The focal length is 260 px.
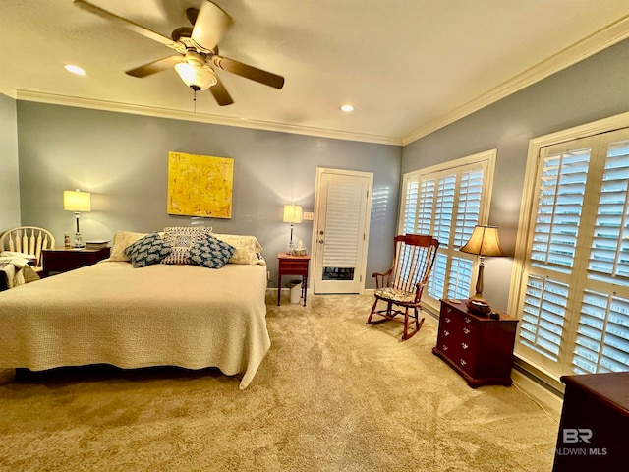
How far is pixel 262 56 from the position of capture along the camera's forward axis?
212 centimetres

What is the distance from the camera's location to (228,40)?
6.35 ft

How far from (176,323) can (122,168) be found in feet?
9.16

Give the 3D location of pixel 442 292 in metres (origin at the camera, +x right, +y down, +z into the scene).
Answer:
(1.51, 0.66, 3.00)

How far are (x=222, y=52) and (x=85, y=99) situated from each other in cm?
239

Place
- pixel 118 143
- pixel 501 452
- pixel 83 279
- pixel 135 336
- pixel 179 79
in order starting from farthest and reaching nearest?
pixel 118 143 → pixel 179 79 → pixel 83 279 → pixel 135 336 → pixel 501 452

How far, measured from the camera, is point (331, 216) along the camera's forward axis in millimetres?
3932

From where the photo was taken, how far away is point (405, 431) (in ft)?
4.91

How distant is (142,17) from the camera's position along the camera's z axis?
5.79ft

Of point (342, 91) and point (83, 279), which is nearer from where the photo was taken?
point (83, 279)

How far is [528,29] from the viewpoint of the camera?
65.0 inches

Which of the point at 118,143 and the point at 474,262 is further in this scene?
the point at 118,143

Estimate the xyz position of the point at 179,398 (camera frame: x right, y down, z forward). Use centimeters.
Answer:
(-88, 106, 166)

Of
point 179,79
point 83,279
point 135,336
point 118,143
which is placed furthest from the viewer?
point 118,143

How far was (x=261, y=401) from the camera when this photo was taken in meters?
1.67

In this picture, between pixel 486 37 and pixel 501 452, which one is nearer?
pixel 501 452

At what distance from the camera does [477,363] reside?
1926mm

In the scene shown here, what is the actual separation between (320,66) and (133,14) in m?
1.37

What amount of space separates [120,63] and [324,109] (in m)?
2.04

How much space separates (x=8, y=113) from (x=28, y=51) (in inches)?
56.5

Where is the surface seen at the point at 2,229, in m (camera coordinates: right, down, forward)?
(-3.70, -0.08, 3.04)

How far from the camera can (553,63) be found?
1895 millimetres

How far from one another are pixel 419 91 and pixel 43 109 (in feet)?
14.6
